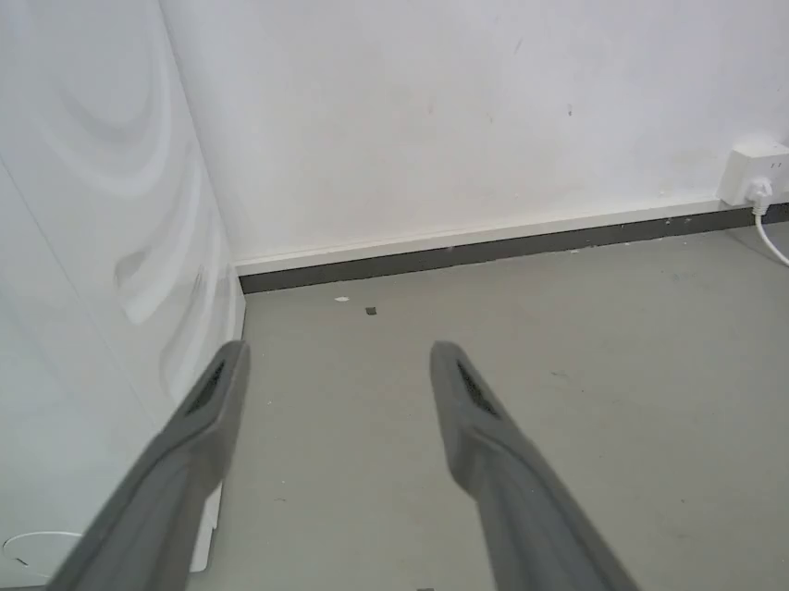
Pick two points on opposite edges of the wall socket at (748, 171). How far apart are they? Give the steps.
True size ≈ 9.9 cm
Edge pixels: (727, 163), (784, 185)
Apparent size = √((784 - 727)² + (185 - 163)²) = 61 px
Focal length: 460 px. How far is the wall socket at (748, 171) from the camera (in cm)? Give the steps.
Distance = focal length · true size / apparent size = 460 · 9.9 / 61 = 74.7 cm
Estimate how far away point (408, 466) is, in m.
0.549
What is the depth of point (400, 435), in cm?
58.5
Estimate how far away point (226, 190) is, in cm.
73.1
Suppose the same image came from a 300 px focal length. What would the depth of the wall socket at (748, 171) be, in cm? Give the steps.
Distance = focal length · true size / apparent size = 300 · 9.9 / 61 = 48.7 cm
